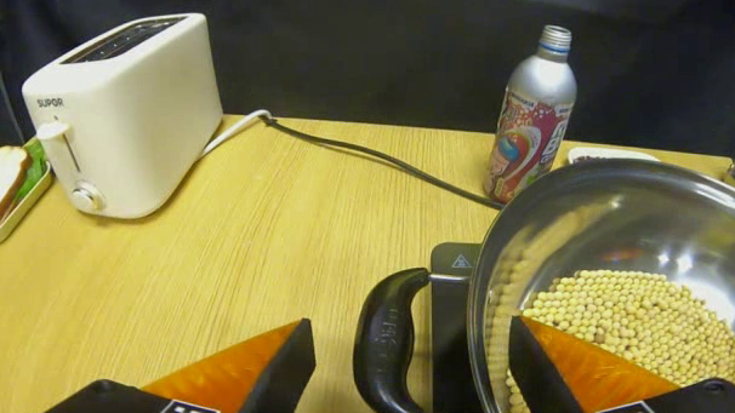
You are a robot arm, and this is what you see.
Operator: What's the depth of the point at (712, 143) in this frame?
[A] 12 cm
[B] 47 cm
[C] 24 cm
[D] 6 cm
Robot: B
Operator: Guess how far the point at (503, 160) is from the lens.
[A] 32 cm
[B] 19 cm
Robot: A
Operator: Could you check if the point at (621, 409) is closer to the camera than 13 cm?
[A] Yes
[B] No
Robot: A
Operator: Which one is closer up, the point at (667, 408) or the point at (121, 160)?
[A] the point at (667, 408)
[B] the point at (121, 160)
Robot: A
Operator: What's the distance from my viewpoint to the point at (700, 320)?
[A] 39 cm
[B] 18 cm
Robot: B
Operator: camera to the point at (687, 29) distance pls
[A] 90 cm
[B] 58 cm
[C] 38 cm
Robot: C
